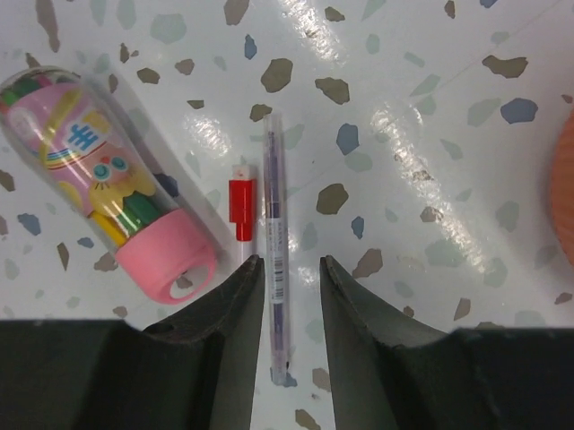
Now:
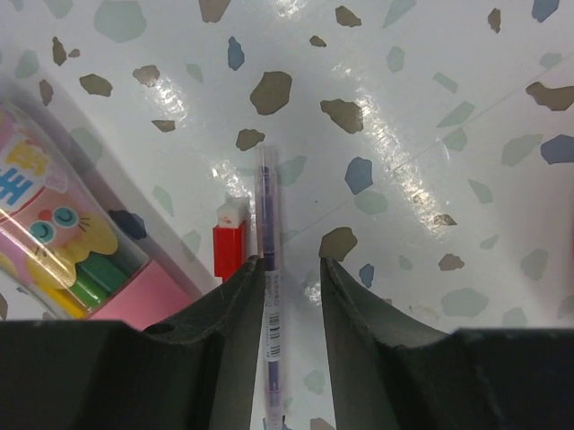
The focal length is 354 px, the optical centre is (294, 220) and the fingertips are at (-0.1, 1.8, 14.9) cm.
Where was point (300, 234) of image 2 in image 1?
[300, 190]
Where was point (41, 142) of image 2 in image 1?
[107, 113]
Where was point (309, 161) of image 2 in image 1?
[307, 128]
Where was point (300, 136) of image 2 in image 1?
[300, 108]
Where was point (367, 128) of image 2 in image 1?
[352, 99]
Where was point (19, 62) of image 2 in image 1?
[96, 62]
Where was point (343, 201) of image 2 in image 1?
[335, 160]
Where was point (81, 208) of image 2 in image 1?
[130, 160]
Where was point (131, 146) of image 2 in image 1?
[171, 121]
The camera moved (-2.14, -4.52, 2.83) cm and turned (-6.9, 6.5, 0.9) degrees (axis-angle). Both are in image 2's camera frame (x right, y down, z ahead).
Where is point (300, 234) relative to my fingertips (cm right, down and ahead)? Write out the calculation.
In image 1: (300, 190)
Lens distortion: small
With the camera's turn undone = (300, 190) rotated by (6.9, -6.5, -0.9) degrees = (259, 146)
Shift in y = 146 − 234 = -88 px
Pixels from centre = 146 − 220 = -74 px
Depth = (focal length × move down − pixels from centre × move ahead) / shift = (354 × (-4.52) − (-74) × 2.83) / (-88) = (-1600.08 − (-209.42)) / (-88) = -1390.66 / (-88) = 15.8 cm
Right of the camera = (x − centre x) × depth / focal length = (300 − 294) × 15.8 / 354 = 0.3 cm
Down from the camera = (y − centre y) × depth / focal length = (234 − 220) × 15.8 / 354 = 0.6 cm
Offset = (right, down, depth) − fingertips = (0.3, 0.6, 15.8) − (-0.1, 1.8, 14.9) = (0.4, -1.2, 0.9) cm
Between the fingers? maybe
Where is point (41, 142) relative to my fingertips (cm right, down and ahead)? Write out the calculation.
In image 1: (107, 113)
Lens distortion: small
With the camera's turn undone = (107, 113) rotated by (6.9, -6.5, -0.9) degrees = (39, 58)
Shift in y = 58 − 142 = -84 px
Pixels from centre = 58 − 220 = -162 px
Depth = (focal length × move down − pixels from centre × move ahead) / shift = (354 × (-4.52) − (-162) × 2.83) / (-84) = (-1600.08 − (-458.46)) / (-84) = -1141.62 / (-84) = 13.6 cm
Right of the camera = (x − centre x) × depth / focal length = (41 − 294) × 13.6 / 354 = -9.7 cm
Down from the camera = (y − centre y) × depth / focal length = (142 − 220) × 13.6 / 354 = -3.0 cm
Offset = (right, down, depth) − fingertips = (-9.7, -3.0, 13.6) − (-0.1, 1.8, 14.9) = (-9.6, -4.8, -1.3) cm
Between the fingers? no
